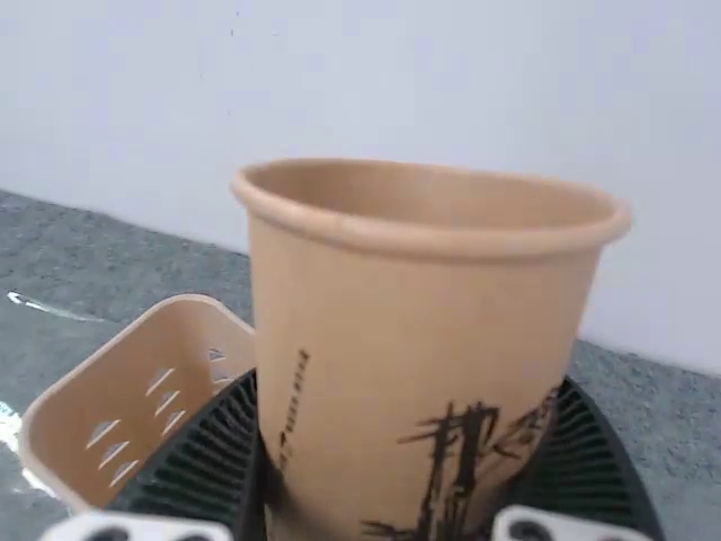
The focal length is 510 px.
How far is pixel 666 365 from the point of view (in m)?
0.38

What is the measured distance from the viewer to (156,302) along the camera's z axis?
381 millimetres

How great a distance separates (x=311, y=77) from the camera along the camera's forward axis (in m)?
0.31

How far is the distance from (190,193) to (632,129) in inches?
11.99

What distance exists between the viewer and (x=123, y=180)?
16.21 inches

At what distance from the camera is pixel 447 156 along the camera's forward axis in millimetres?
321

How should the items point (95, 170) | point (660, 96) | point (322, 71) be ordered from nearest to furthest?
point (660, 96) < point (322, 71) < point (95, 170)

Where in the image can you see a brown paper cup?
(423, 339)

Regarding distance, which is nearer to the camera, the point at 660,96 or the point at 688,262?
the point at 660,96

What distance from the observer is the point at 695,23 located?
24.0 cm

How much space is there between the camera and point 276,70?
0.31m

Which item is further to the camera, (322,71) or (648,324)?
(648,324)

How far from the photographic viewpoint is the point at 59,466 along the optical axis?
0.530ft

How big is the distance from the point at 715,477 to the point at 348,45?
34.8 centimetres

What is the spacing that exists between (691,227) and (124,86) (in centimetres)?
37.5

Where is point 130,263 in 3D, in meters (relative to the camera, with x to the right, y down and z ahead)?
(-0.177, -0.001, 0.406)

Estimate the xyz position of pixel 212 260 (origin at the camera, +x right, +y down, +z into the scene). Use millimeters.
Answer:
(-115, -3, 414)
